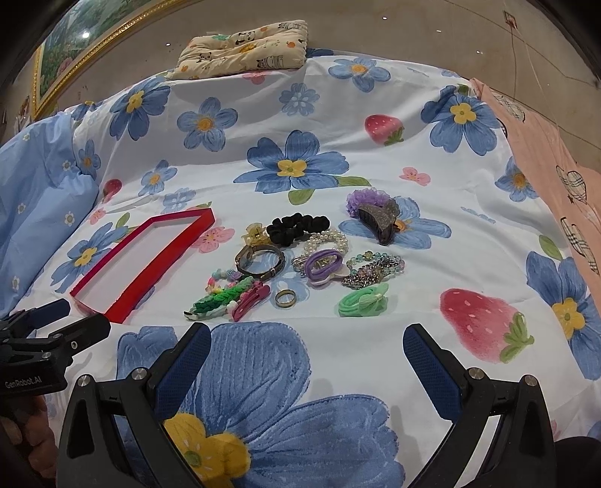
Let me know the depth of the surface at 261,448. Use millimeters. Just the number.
119
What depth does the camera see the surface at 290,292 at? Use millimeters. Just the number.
257
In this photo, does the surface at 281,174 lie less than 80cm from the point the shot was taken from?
yes
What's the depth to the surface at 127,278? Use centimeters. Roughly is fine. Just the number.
31
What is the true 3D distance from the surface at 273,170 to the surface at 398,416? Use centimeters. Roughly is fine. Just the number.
57
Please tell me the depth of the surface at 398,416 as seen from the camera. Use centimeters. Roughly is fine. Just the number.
13
